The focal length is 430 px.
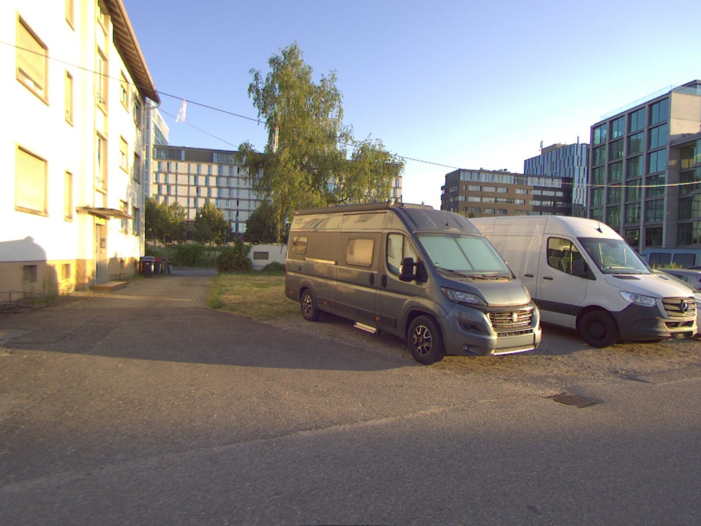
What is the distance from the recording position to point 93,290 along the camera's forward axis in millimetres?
12569

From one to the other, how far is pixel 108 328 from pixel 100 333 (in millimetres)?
469

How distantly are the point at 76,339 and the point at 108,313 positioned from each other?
251 centimetres

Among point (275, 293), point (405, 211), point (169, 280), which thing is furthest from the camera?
point (169, 280)

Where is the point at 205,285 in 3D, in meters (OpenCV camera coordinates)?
(-5.49, 0.80, 16.24)

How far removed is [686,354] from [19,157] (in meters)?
14.6

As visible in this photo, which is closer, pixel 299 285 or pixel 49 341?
pixel 49 341

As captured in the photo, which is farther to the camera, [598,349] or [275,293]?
[275,293]

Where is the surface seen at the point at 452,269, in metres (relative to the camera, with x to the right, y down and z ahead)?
(1.59, 0.10, 6.74)

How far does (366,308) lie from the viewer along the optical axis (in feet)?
25.7

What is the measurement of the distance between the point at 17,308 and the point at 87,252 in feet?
19.4

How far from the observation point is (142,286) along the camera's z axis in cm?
1452

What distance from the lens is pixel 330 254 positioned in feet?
29.7

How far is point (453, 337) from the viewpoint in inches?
244

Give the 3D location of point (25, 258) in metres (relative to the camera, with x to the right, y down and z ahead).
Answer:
(-7.84, -0.11, 10.34)

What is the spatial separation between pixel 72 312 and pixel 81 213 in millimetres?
6556

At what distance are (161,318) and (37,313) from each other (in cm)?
227

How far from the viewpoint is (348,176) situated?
2380 centimetres

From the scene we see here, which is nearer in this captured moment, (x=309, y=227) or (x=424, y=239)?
(x=424, y=239)

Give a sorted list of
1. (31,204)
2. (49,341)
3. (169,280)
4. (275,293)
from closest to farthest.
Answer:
(49,341), (31,204), (275,293), (169,280)

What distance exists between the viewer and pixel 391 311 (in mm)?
7349

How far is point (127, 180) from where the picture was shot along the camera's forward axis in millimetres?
21157

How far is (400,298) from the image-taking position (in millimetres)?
6941
